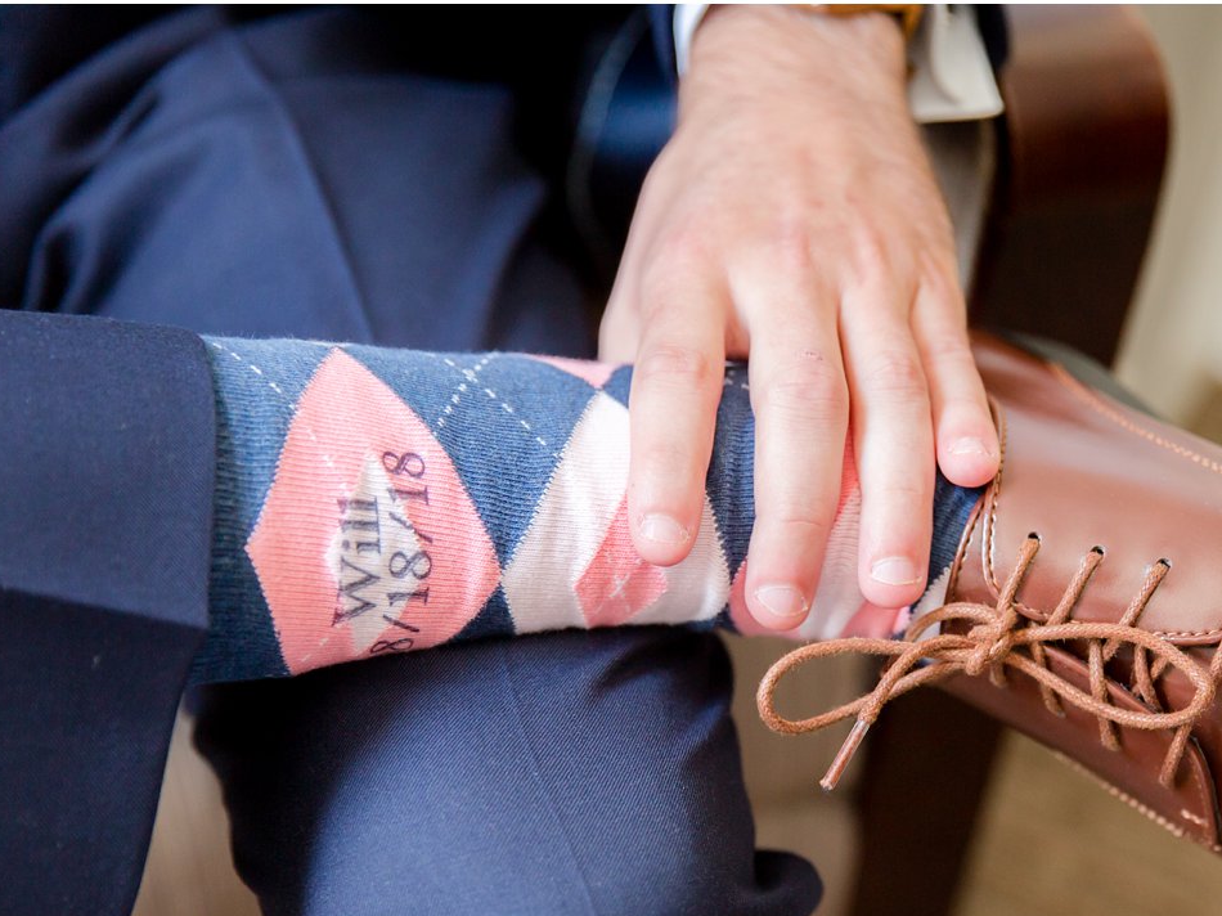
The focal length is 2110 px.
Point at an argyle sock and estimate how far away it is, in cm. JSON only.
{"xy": [475, 510], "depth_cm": 47.8}
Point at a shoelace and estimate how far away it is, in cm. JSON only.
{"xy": [1025, 656], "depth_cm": 52.2}
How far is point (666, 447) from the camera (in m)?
0.48
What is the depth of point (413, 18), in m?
0.64
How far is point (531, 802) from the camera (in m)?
0.47
